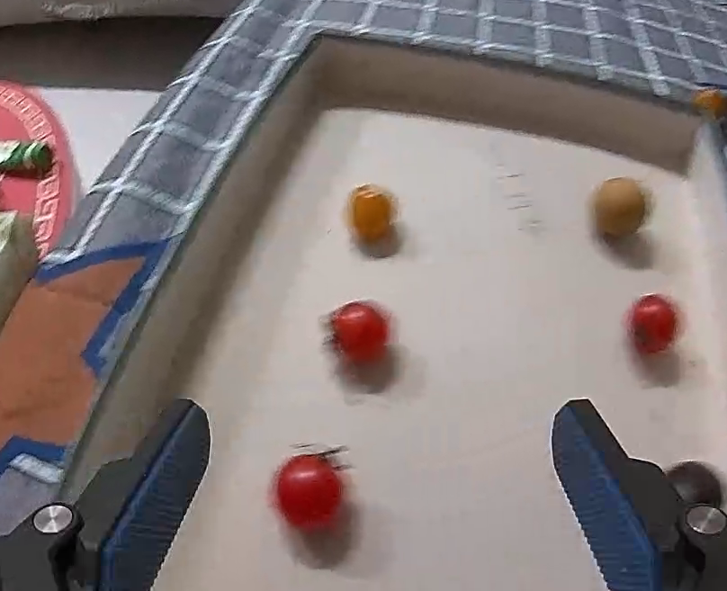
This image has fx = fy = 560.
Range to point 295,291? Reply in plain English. I'd say 20.7 cm.
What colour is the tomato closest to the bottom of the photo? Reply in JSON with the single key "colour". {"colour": "red"}
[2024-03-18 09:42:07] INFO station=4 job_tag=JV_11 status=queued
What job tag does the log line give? The job tag is JV_11.
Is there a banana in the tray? No, there is no banana in the tray.
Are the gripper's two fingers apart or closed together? The two fingers are apart.
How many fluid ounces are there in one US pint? 16 fluid ounces
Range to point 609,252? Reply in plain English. The camera is 21.8 cm from point 609,252.
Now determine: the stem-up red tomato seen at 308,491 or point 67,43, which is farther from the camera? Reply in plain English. That's point 67,43.
